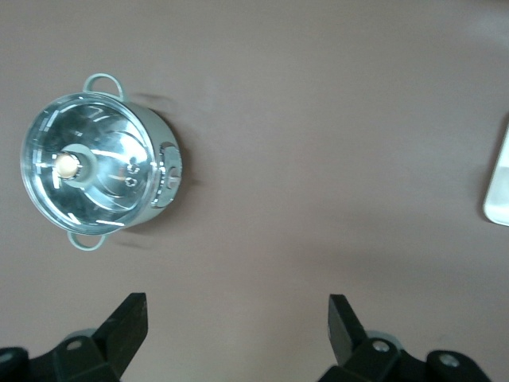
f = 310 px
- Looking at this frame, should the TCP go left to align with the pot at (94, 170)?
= yep
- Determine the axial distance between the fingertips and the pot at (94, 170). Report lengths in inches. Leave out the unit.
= 13.1
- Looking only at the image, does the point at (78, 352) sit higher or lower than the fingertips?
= lower
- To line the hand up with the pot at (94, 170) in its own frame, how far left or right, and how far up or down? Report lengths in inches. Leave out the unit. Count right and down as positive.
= (-9.9, -2.8)
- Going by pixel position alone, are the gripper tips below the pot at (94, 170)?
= yep
